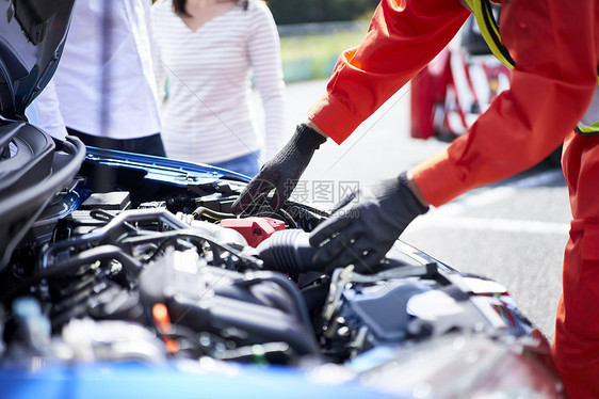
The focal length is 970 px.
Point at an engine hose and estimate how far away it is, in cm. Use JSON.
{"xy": [288, 252], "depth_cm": 140.3}
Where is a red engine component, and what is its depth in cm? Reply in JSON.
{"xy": [254, 227], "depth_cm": 151.1}
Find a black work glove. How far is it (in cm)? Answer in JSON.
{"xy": [366, 225], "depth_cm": 138.8}
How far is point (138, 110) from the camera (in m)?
1.93
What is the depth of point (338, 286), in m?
1.34
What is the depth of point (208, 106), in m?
2.01
